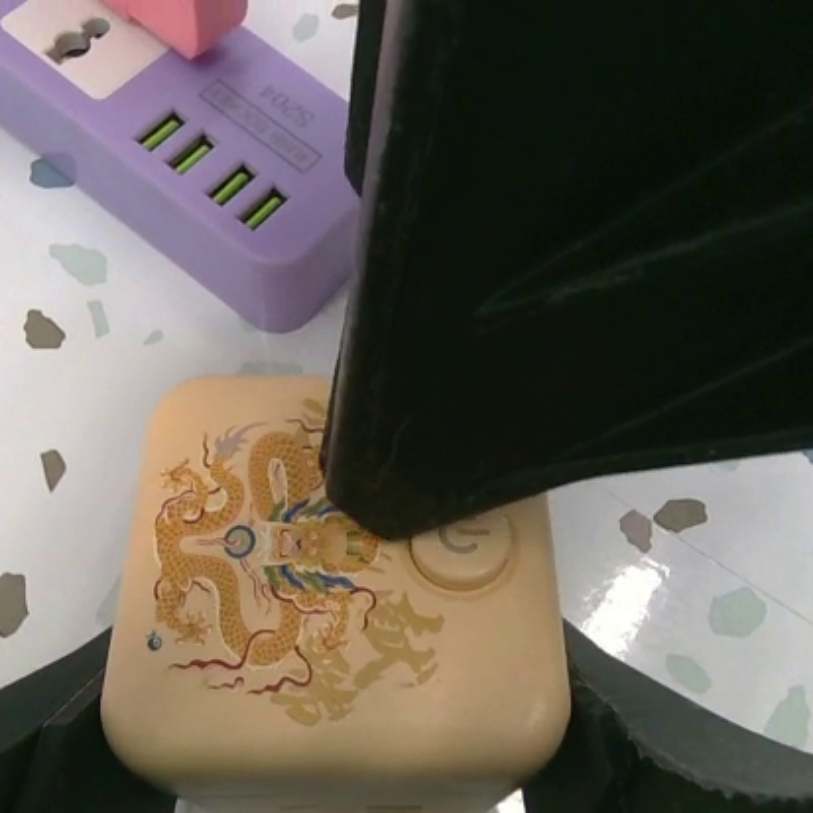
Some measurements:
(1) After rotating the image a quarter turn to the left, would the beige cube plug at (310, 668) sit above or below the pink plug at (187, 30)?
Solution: above
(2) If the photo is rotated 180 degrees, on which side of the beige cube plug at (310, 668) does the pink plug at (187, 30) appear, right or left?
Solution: right
